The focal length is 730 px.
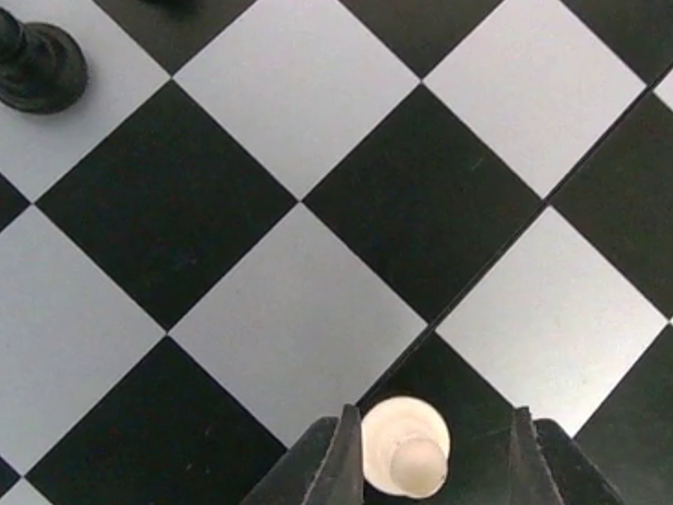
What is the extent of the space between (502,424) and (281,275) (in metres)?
0.05

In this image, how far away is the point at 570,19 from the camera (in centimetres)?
13.3

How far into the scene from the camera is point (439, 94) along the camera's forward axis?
131 millimetres

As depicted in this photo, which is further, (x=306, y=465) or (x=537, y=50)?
(x=537, y=50)

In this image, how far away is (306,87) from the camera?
0.430 feet

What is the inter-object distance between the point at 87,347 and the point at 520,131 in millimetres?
85

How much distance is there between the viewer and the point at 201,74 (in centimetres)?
13.1

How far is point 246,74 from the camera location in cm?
13.1

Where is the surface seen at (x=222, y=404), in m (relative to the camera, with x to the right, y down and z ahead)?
(-0.019, 0.025, 0.127)

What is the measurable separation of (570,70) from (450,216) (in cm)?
3.7

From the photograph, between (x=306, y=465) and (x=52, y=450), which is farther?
(x=52, y=450)

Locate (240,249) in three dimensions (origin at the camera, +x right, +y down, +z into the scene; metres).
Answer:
(-0.016, -0.001, 0.129)

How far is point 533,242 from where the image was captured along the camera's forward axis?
0.425ft

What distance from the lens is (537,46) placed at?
5.21 inches

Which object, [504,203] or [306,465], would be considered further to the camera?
[504,203]

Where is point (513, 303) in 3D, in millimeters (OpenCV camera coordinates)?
(32, 9, 129)

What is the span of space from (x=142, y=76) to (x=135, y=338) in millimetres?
45

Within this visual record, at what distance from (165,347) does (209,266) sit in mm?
15

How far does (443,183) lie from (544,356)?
0.04 metres

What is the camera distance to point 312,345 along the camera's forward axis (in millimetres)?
128

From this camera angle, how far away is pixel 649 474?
12.7 centimetres
